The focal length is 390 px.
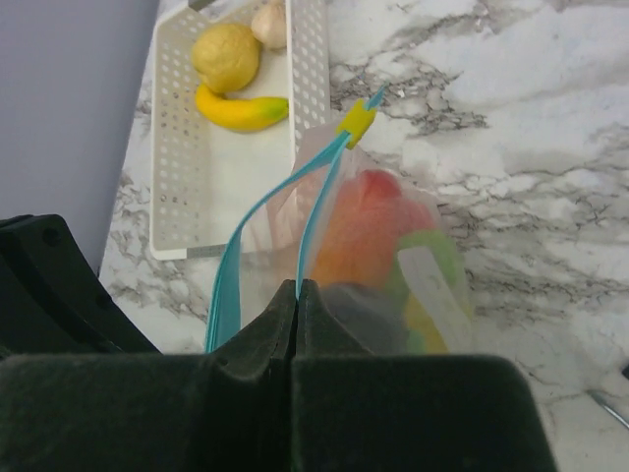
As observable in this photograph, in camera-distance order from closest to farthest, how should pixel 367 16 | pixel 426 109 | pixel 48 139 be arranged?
pixel 426 109 → pixel 367 16 → pixel 48 139

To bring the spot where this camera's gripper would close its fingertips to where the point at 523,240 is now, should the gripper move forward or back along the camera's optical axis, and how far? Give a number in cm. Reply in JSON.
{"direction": "forward", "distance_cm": 15.7}

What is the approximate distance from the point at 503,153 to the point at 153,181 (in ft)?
1.204

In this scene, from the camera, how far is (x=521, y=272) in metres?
0.305

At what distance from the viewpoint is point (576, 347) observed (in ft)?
0.924

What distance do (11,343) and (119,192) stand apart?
57.9 cm

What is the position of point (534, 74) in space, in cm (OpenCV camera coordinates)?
(17.7, -13.3, 31.0)

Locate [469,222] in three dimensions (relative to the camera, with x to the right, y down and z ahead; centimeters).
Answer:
(13.1, -1.3, 33.0)

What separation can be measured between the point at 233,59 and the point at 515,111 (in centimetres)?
30.1

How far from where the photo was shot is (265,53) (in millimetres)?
467

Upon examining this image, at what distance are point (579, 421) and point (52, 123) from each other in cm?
74.2

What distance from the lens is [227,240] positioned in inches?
19.17

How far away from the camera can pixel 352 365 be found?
0.035 m

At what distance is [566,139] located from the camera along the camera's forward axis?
0.295m

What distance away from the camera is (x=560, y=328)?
28.8 cm

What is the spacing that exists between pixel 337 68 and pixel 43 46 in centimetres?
45.3

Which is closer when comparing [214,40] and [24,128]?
[214,40]

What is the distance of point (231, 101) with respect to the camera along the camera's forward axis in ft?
1.486

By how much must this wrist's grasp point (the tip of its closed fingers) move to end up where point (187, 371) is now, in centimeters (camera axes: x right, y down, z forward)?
(-0.6, -0.8, -11.4)

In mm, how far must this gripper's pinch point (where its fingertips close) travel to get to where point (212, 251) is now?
256

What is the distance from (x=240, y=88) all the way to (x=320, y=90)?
0.409 ft

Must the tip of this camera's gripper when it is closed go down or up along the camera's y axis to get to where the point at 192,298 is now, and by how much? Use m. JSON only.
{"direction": "down", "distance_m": 0.062}

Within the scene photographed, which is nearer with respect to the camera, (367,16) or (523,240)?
(523,240)

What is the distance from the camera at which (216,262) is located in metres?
0.498

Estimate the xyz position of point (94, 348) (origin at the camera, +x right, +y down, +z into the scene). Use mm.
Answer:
(-81, 40, 139)

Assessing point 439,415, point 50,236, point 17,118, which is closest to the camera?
point 439,415

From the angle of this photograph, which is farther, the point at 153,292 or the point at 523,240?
the point at 153,292
